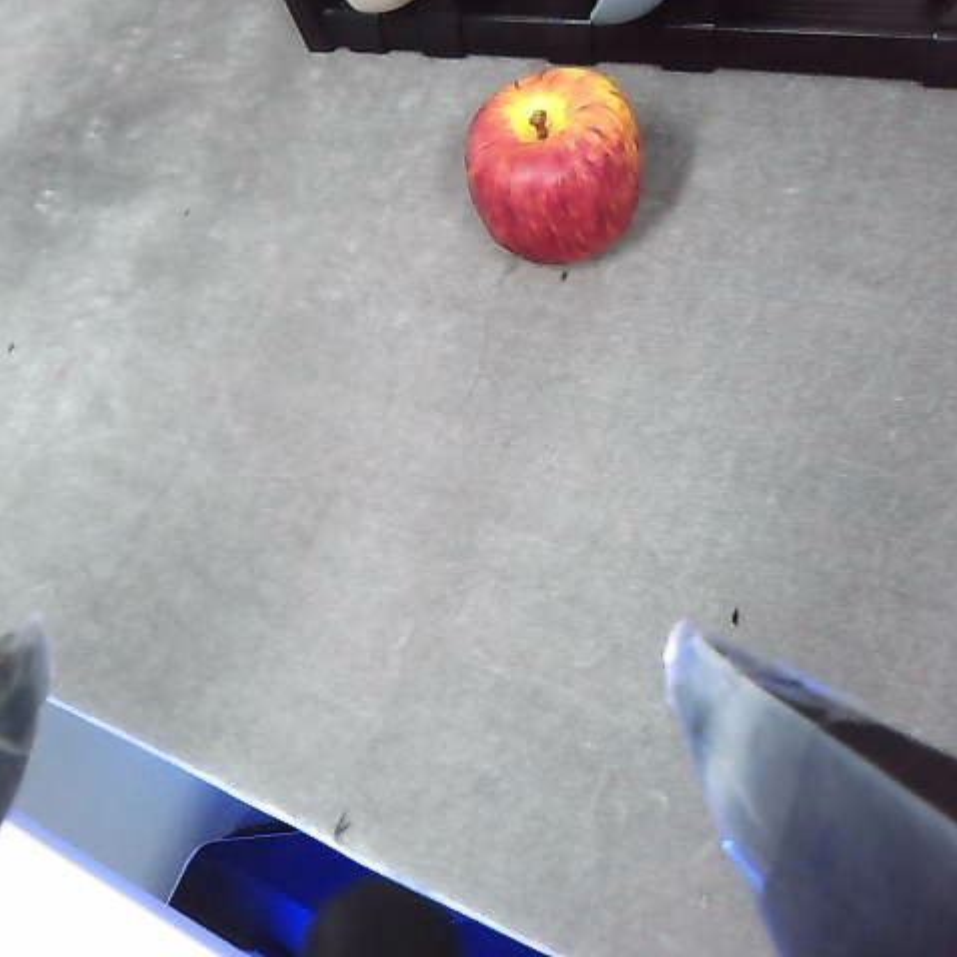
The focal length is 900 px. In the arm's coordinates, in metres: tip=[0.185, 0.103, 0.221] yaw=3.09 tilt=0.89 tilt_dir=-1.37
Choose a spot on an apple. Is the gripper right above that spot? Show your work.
Apple: at (553, 141)
Where the gripper would land: (543, 823)
Error right in the picture ≈ 0.034 m
Error up in the picture ≈ 0.238 m
Picture right, in the arm's axes = (cos(yaw), sin(yaw)) = (cos(3.09), sin(3.09)) = (-0.999, 0.052)
Picture up, in the arm's axes = (-sin(yaw), cos(yaw)) = (-0.052, -0.999)
Move = error right × picture right + error up × picture up = 0.034 × (-0.999, 0.052) + 0.238 × (-0.052, -0.999) = (-0.046, -0.236) m
New position = tip + move = (0.185, 0.103) + (-0.046, -0.236) = (0.139, -0.133) m
Length of the move = √((-0.046)² + (-0.236)²) = 0.240 m
Lined up (within 0.02 m)? 0.240 ≥ 0.02, so no
